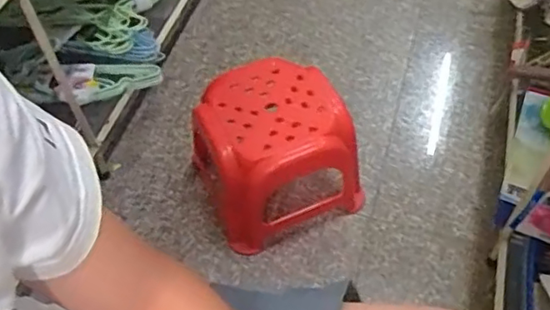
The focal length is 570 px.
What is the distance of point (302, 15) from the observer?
4.448 ft

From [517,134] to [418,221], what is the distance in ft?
0.737

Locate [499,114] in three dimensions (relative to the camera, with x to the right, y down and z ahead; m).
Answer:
(0.449, -0.081, 1.146)

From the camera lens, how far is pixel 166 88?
48.29 inches

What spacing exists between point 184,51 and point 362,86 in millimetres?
418

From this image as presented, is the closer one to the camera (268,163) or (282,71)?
(268,163)

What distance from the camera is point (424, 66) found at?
125.1cm

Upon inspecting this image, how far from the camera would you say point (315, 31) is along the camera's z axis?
1319 mm

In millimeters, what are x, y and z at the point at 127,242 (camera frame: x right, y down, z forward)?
(-97, 58, 376)

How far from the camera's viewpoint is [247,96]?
0.963m

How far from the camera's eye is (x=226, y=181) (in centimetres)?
96.6

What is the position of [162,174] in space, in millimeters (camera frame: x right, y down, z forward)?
(-222, 39, 1135)

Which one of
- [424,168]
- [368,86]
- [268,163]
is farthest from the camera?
[368,86]

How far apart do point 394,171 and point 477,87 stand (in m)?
0.275

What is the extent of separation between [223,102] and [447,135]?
1.541 feet

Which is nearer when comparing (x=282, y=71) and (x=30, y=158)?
(x=30, y=158)

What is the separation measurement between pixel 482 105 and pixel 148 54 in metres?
0.684

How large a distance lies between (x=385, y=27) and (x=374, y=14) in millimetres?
50

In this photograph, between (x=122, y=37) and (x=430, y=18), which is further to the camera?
(x=430, y=18)

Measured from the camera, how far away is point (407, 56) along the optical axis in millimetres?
1275

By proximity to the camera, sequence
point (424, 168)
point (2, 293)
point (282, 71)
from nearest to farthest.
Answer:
point (2, 293) → point (282, 71) → point (424, 168)

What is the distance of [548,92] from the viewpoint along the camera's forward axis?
3.324 feet

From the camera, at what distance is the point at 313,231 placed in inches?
40.00
